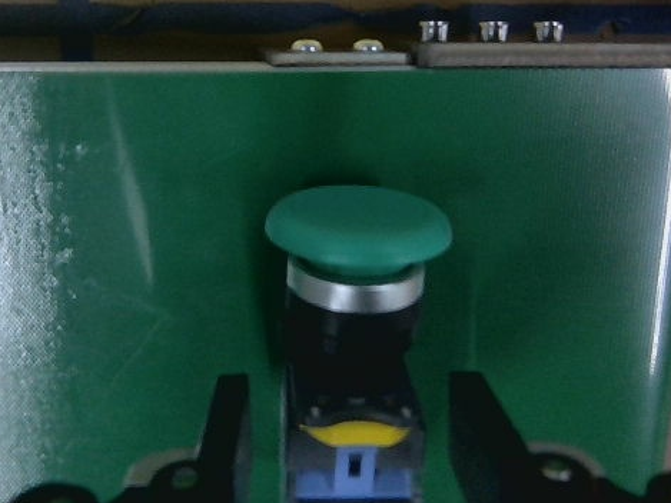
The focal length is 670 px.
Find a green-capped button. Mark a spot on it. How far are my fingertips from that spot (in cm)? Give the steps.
Where the fingertips would meet: at (347, 410), depth ≈ 16.0 cm
Green-capped button: at (355, 232), depth ≈ 14.3 cm
Ahead = object depth − fingertip depth = 14.3 − 16.0 = -1.7 cm
Right of the fingertips ≈ 0.0 cm
Down from the fingertips ≈ -4.5 cm
Total distance = √(ahead² + right² + down²) = √((-1.7)² + 0.0² + (-4.5)²) = 4.8 cm
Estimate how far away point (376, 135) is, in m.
0.16
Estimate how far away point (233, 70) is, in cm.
15.2
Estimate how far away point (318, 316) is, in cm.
14.4
